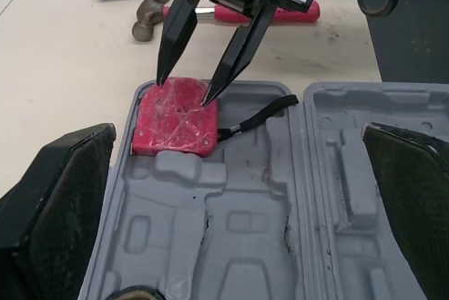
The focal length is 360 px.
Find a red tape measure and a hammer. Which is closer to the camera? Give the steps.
Red tape measure: at (176, 119), depth ≈ 25.4 cm
Hammer: at (150, 18), depth ≈ 35.0 cm
Comparison: 25.4 < 35.0
Closer: red tape measure
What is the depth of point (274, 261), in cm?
20.3
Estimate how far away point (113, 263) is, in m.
0.20
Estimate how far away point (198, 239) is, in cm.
20.8
